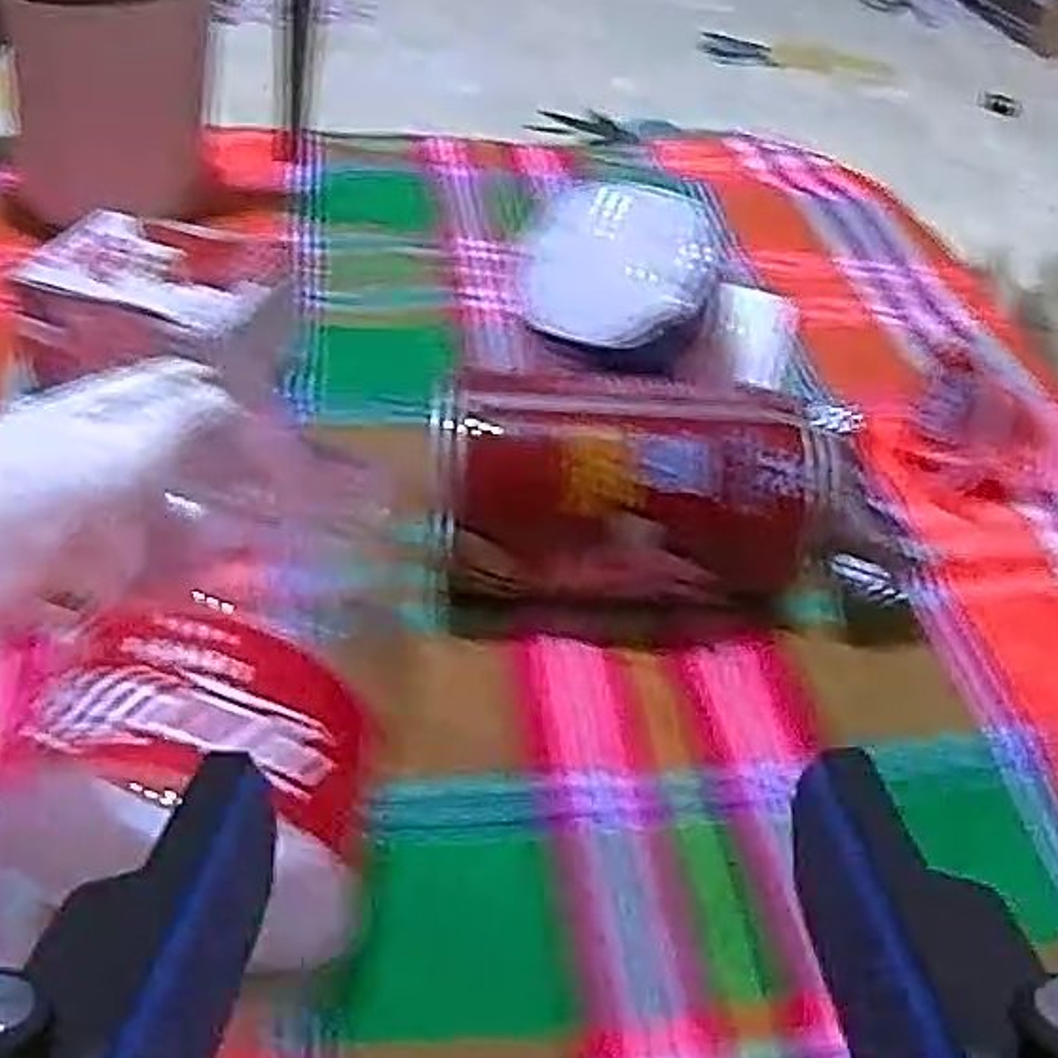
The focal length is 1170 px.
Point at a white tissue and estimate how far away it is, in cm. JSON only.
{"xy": [35, 497], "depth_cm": 23.4}
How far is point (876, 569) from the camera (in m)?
0.28
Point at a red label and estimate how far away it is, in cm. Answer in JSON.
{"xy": [205, 706], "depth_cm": 16.2}
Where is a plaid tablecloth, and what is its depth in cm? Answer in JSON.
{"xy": [641, 971], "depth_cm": 19.6}
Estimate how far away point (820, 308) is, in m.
0.41
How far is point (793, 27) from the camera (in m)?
1.08
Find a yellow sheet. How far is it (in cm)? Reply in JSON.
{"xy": [736, 4], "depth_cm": 114.1}
